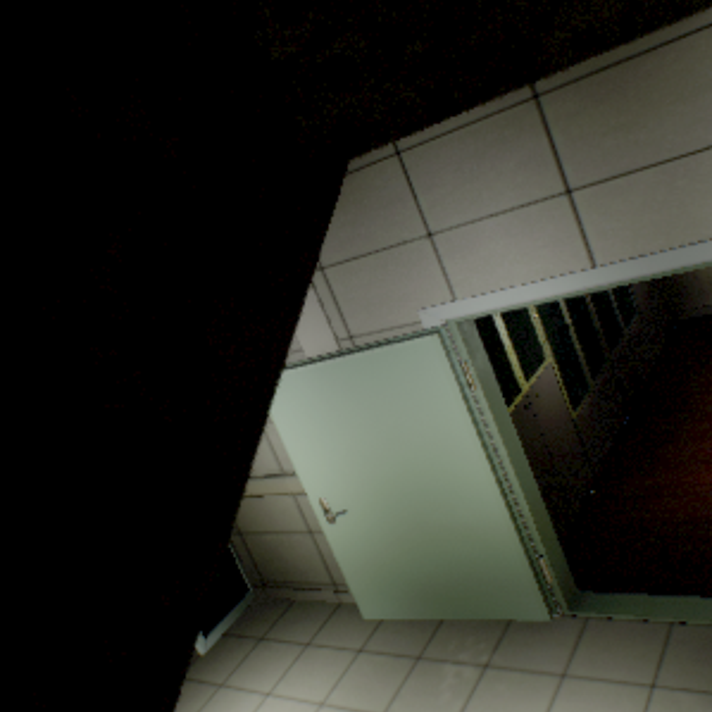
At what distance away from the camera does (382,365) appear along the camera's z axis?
4.72 m

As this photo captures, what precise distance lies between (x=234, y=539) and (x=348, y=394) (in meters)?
2.33

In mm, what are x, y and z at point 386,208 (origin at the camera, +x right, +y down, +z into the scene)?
(167, -852, 4383)

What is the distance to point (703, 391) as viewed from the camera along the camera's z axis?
23.3 ft

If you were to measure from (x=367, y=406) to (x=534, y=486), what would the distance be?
1159 mm

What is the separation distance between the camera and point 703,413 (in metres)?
6.74

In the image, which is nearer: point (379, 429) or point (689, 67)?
point (689, 67)

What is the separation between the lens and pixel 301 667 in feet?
18.1

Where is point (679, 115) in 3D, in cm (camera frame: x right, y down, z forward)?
(141, -106, 343)

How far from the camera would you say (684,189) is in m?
3.56

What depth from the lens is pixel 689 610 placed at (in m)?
4.61

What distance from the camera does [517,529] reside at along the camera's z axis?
4.82m

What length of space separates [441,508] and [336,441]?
80cm

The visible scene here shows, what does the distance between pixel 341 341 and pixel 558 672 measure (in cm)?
235

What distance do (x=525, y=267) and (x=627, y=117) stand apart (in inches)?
35.8

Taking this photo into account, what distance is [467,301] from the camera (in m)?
4.35

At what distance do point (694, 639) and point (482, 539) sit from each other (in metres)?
1.26

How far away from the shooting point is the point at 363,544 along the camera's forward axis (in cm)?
541

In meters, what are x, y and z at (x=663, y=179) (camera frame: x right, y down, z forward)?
(1.40, -0.81, 3.58)
